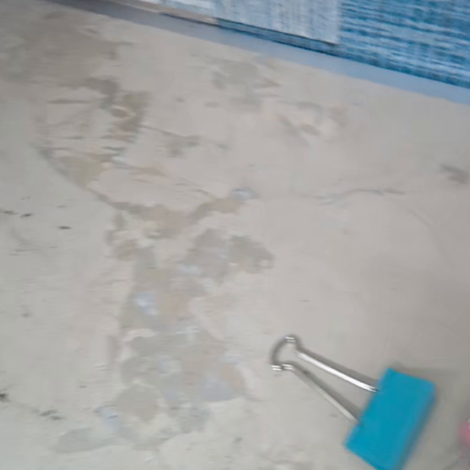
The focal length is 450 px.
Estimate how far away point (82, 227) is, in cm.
34.0
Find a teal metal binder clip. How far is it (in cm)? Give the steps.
Location: (387, 428)
Edges: (271, 365), (419, 434)
Apparent size = √((419 − 271)² + (434 − 365)²) = 163 px
Actual size ≈ 9.4 cm
Depth = focal length × actual size ÷ apparent size = 450 × 9.4 ÷ 163 = 26.0 cm
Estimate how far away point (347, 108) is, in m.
0.377
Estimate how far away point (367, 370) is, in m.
0.277
